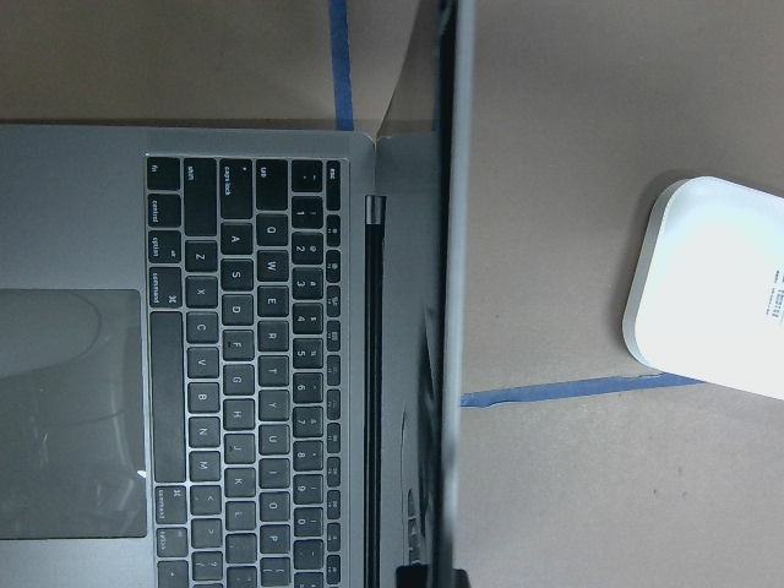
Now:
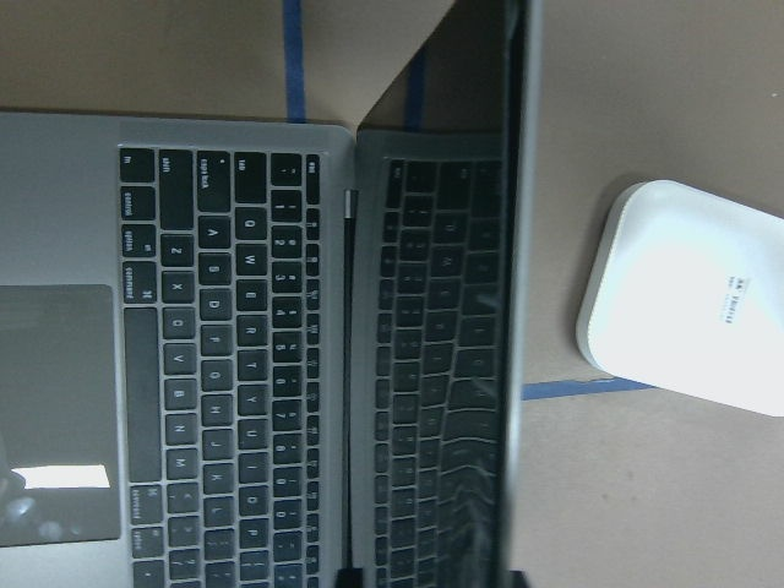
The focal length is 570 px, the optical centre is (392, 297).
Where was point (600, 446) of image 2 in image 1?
[649, 441]
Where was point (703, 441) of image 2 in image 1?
[753, 435]
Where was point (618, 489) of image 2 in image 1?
[667, 484]
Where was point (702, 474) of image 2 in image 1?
[752, 468]
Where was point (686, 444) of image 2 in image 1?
[735, 438]
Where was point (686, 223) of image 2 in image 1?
[730, 218]
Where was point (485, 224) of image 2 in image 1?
moved
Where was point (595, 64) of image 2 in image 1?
[635, 64]
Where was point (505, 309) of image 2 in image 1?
moved
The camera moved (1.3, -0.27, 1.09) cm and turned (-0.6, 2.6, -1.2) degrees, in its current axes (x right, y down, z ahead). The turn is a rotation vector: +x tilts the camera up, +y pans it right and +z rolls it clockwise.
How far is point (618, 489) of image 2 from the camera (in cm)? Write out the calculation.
Same point in image 1: (667, 484)
Lens distortion: small
With the camera's turn undone = (667, 484) rotated by (0.6, -2.6, 1.2) degrees = (631, 479)
Shift in x = 631 - 618 = 13 px
Pixels from centre = 631 - 392 = 239 px
Depth = (focal length * move right - pixels from centre * move ahead) / shift = (570 * 1.3 - 239 * 1.09) / 13 = (741 - 260.51) / 13 = 480.49 / 13 = 37.0 cm
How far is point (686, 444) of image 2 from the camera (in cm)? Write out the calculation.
Same point in image 1: (735, 438)
Lens distortion: small
With the camera's turn undone = (735, 438) rotated by (0.6, -2.6, 1.2) degrees = (697, 435)
Shift in x = 697 - 686 = 11 px
Pixels from centre = 697 - 392 = 305 px
Depth = (focal length * move right - pixels from centre * move ahead) / shift = (570 * 1.3 - 305 * 1.09) / 11 = (741 - 332.45) / 11 = 408.55 / 11 = 37.1 cm
